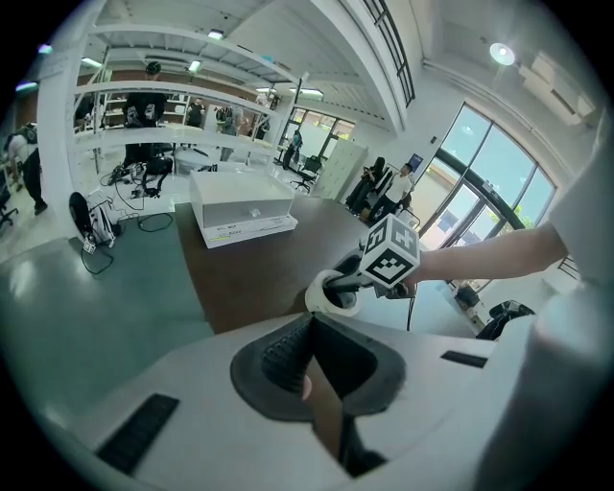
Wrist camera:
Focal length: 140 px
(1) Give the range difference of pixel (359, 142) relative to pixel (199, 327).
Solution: 349 cm
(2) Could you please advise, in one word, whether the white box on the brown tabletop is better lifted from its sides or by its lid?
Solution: Sides
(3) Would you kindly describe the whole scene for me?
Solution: This is a bright indoor workspace seen through a wide-angle lens, with dark gripper jaws in the foreground and a brown tabletop ahead. A person's arm reaches in from the right, near a white ring-shaped object. People, white shelving and tall windows can be seen in the background.
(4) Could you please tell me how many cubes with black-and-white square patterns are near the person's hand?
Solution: Just one
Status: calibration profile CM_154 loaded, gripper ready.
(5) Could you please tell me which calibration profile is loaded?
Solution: The loaded calibration profile is CM_154.
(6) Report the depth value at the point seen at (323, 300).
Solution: 25 cm
